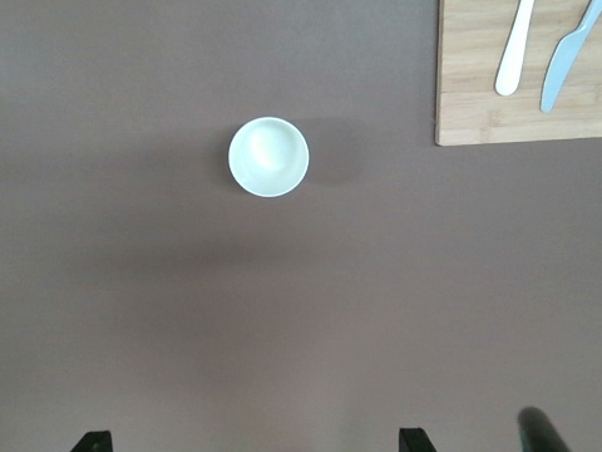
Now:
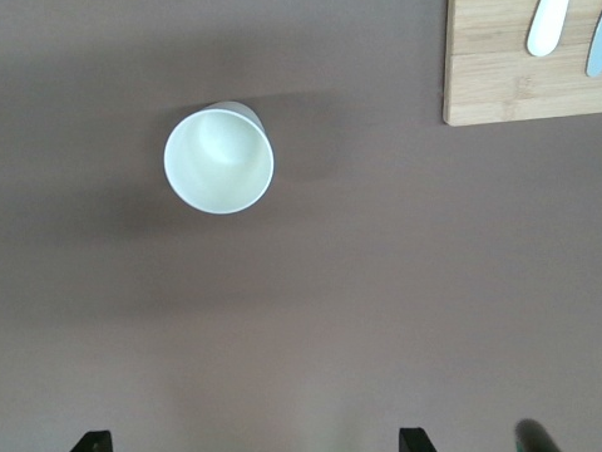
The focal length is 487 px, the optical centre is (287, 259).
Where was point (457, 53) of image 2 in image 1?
[444, 91]
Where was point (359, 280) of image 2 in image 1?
[368, 272]
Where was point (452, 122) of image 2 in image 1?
[441, 142]
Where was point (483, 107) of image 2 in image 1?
[465, 132]
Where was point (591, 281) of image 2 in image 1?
[559, 281]
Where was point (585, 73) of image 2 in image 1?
[539, 109]
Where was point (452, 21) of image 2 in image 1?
[440, 69]
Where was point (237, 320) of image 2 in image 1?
[266, 304]
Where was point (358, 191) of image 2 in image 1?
[369, 196]
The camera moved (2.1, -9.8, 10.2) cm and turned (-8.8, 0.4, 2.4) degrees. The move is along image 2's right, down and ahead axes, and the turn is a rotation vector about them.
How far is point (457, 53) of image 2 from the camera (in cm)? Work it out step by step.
In image 1: (444, 91)
Lens distortion: small
With the camera's turn undone = (444, 91) rotated by (8.8, -0.4, -2.4) degrees = (442, -5)
Shift in y = -5 - 53 = -58 px
Pixels from centre = -5 - 259 = -264 px
Depth = (focal length · move down - pixels from centre · move ahead) / shift = (487 · (-9.8) - (-264) · 10.2) / (-58) = (-4772.6 - (-2692.8)) / (-58) = -2079.8 / (-58) = 35.9 cm
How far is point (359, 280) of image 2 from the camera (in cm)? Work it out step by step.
In image 1: (368, 272)
Lens distortion: small
With the camera's turn undone = (368, 272) rotated by (8.8, -0.4, -2.4) degrees = (364, 194)
Shift in y = 194 - 280 = -86 px
Pixels from centre = 194 - 259 = -65 px
Depth = (focal length · move down - pixels from centre · move ahead) / shift = (487 · (-9.8) - (-65) · 10.2) / (-86) = (-4772.6 - (-663)) / (-86) = -4109.6 / (-86) = 47.8 cm
